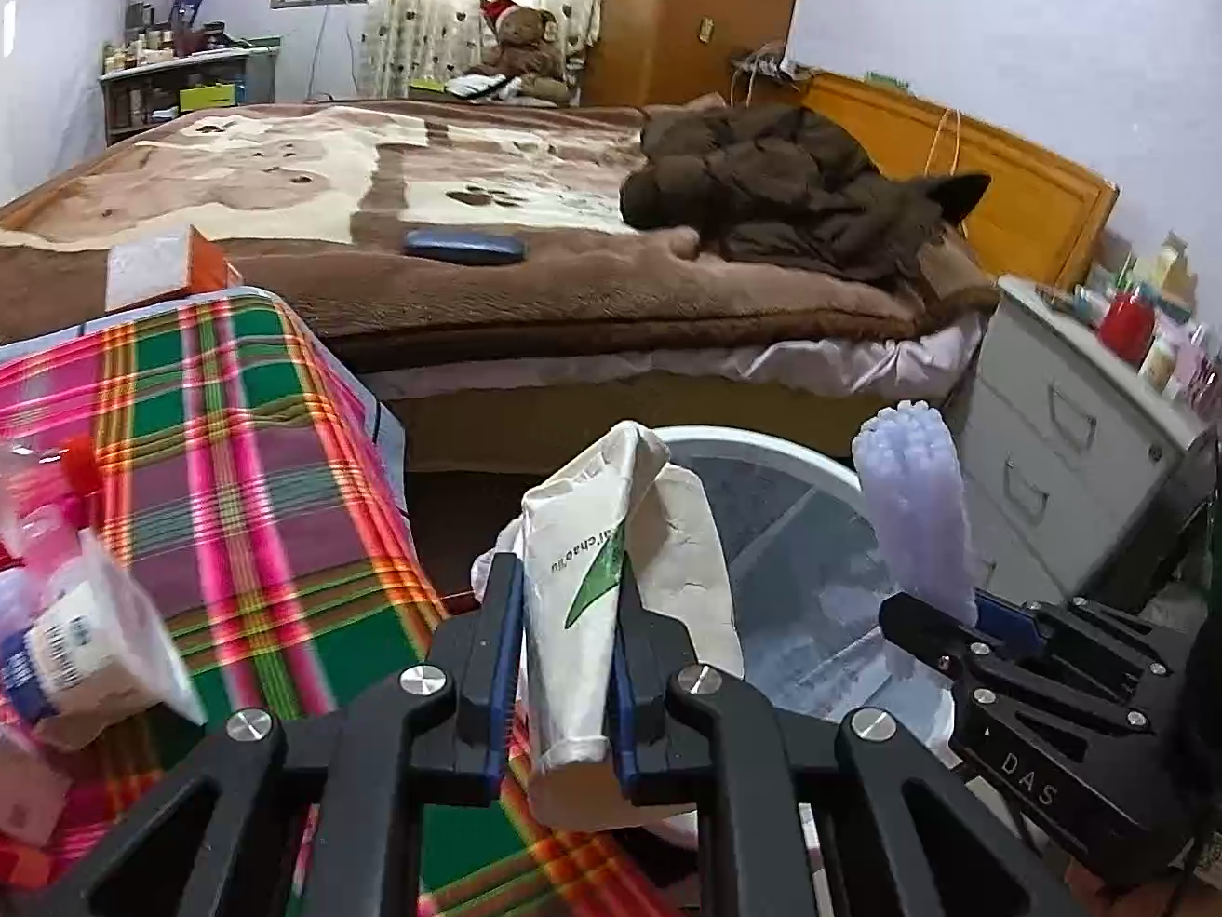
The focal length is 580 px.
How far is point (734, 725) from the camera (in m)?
0.07
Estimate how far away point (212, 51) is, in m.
1.58
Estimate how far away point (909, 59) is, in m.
1.12
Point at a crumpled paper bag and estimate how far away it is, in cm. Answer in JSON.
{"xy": [613, 584], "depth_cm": 10.1}
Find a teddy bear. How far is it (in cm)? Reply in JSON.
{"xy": [526, 47], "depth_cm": 208.4}
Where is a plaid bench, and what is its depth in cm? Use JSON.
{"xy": [240, 452], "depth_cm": 26.4}
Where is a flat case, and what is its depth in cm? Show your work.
Location: (463, 246)
Edge pixels: (404, 243), (526, 253)
Apparent size = √((526 − 404)² + (253 − 243)²) = 122 px
Actual size ≈ 14.7 cm
Distance = focal length × actual size / apparent size = 580 × 14.7 / 122 = 69.9 cm
